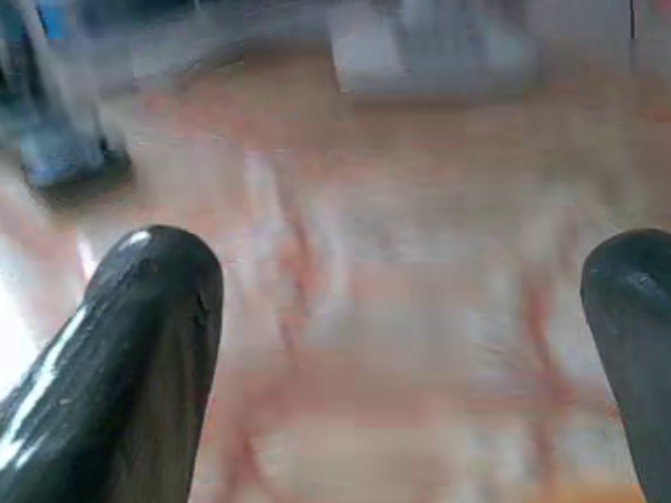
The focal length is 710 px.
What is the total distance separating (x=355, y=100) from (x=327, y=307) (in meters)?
0.39

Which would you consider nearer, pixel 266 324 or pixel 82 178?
pixel 266 324

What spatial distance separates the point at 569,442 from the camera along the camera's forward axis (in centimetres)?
36.5

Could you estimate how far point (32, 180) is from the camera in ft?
1.99

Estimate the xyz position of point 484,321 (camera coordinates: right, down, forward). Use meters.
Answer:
(0.096, 0.045, 0.451)

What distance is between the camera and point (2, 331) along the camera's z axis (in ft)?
1.57

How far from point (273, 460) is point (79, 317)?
309 millimetres

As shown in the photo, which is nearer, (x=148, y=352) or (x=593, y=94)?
(x=148, y=352)

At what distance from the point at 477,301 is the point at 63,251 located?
1.053ft

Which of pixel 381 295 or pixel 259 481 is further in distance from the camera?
pixel 381 295

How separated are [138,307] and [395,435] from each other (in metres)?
0.32

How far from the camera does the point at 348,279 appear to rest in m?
0.50

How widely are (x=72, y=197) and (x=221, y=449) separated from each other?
33.8 centimetres

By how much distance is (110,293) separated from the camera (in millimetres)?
83

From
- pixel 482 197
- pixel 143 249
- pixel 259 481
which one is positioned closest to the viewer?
pixel 143 249

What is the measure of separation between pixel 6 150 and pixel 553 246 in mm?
504

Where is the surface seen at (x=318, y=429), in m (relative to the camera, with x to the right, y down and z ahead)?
(-0.009, 0.096, 0.386)

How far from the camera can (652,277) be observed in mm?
89

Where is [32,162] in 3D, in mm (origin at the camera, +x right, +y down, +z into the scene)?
(-261, -77, 614)

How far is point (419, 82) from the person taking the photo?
0.78 meters

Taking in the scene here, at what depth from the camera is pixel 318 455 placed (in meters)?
0.37

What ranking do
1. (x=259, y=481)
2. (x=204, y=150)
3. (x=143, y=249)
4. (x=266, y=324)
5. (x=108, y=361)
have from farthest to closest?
(x=204, y=150), (x=266, y=324), (x=259, y=481), (x=143, y=249), (x=108, y=361)

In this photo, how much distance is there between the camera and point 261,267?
51.7 centimetres
